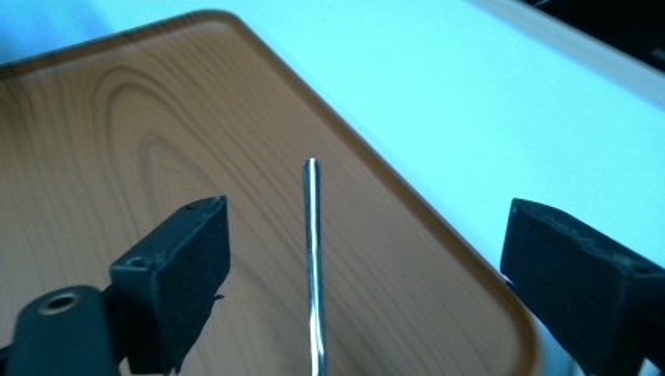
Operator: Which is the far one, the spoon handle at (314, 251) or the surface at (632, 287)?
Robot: the spoon handle at (314, 251)
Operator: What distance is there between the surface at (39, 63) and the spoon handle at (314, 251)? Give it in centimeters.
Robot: 28.4 cm
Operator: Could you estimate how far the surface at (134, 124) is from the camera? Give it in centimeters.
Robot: 25.1 cm
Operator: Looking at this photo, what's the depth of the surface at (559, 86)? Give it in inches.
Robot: 11.6 in
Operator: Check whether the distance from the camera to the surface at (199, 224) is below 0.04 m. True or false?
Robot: false
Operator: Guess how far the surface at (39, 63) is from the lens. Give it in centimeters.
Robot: 28.0 cm
